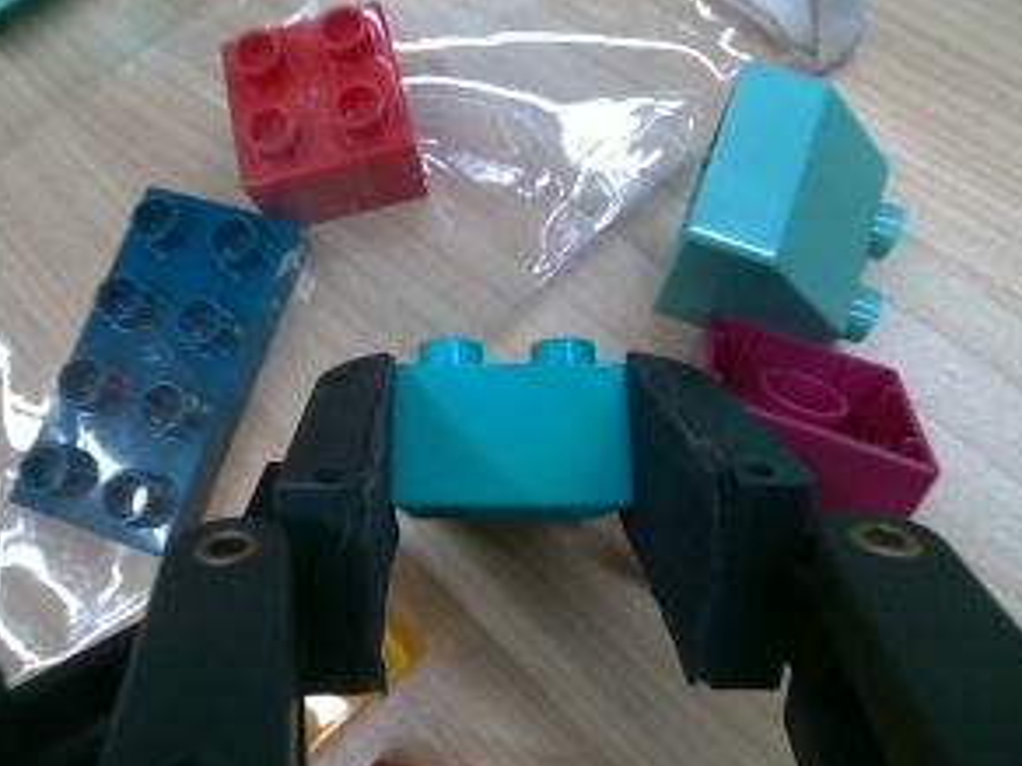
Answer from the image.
> If someone looks at a mirrored copy of this photo, which side, right or left, should they search for the dark blue block at pixel x=120, y=459?
right
> If the arm is centered on the dark blue block at pixel x=120, y=459 and needs to be centered on the teal toy brick at pixel x=785, y=225, does it move right or left in the camera view?
right
> If the gripper ignored the item closer to the image's bottom edge, which of the dark blue block at pixel x=120, y=459 or the teal toy brick at pixel x=785, y=225 would it pick?
the teal toy brick
> If the wrist turned the camera toward the teal toy brick at pixel x=785, y=225, would it be turning right or left?
right
